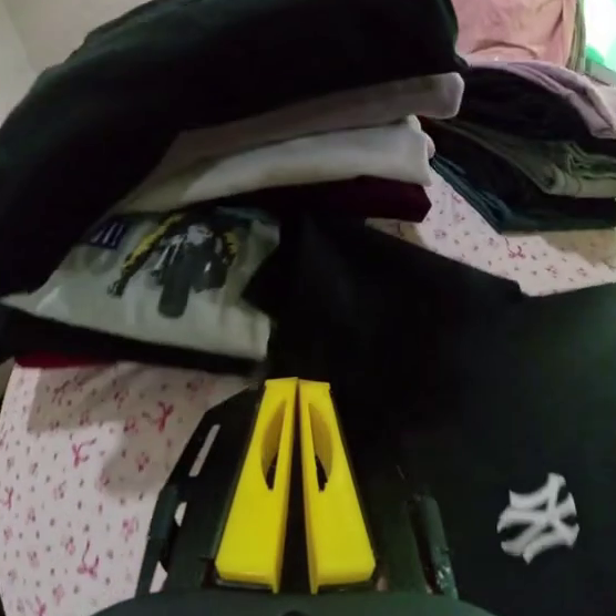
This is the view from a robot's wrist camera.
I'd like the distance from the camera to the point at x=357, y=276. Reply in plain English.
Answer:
From the lens, the point at x=357, y=276 is about 214 mm away.
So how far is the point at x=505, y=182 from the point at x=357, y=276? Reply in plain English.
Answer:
As the crow flies, the point at x=505, y=182 to the point at x=357, y=276 is 248 mm.
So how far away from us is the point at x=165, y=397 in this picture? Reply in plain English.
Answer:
The picture puts the point at x=165, y=397 at a depth of 231 mm.
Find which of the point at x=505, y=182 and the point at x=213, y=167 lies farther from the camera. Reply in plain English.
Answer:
Between the point at x=505, y=182 and the point at x=213, y=167, the greater distance from the camera belongs to the point at x=505, y=182.
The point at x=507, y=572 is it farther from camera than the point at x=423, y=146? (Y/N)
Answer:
N
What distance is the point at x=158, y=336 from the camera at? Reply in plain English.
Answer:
Along the camera's viewing axis, the point at x=158, y=336 is 187 mm out.
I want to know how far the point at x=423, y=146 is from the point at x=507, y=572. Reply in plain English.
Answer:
Straight-line distance, the point at x=423, y=146 to the point at x=507, y=572: 274 mm.
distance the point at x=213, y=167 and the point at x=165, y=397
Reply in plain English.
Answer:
Measured point to point, the point at x=213, y=167 and the point at x=165, y=397 are 176 mm apart.
